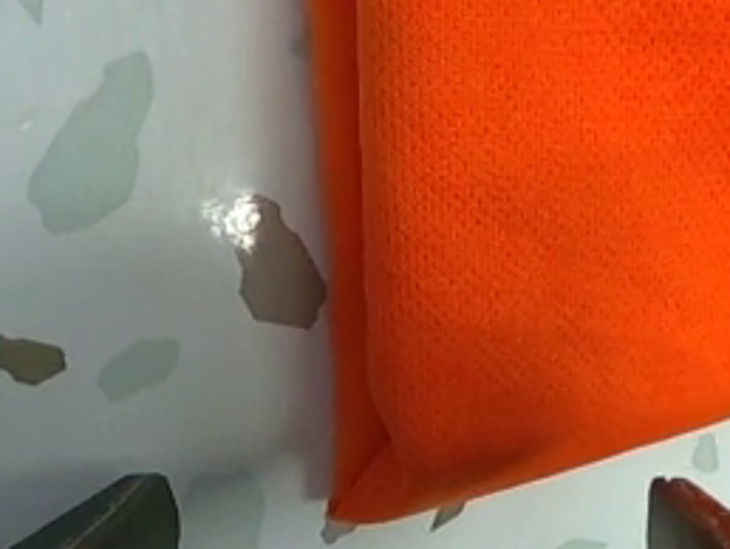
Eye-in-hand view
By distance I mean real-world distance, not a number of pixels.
As the crow flies, the spot at pixel (708, 485) to the spot at pixel (655, 440) is 1.9 inches.
The distance separating the spot at pixel (428, 256) and the spot at pixel (154, 442) is roughly 1.8 inches.
Measured from the camera, the closer of the spot at pixel (154, 442) and the spot at pixel (655, 440) is the spot at pixel (154, 442).
The depth of the spot at pixel (18, 165) is 5.4 inches.
The estimated depth of the spot at pixel (708, 485) from the camera is 8.5 inches.
The estimated depth of the spot at pixel (533, 524) from the camera is 7.7 inches.
The estimated depth of the spot at pixel (125, 80) from the camera is 5.5 inches.
The estimated depth of the spot at pixel (428, 256) from the camera is 5.7 inches.
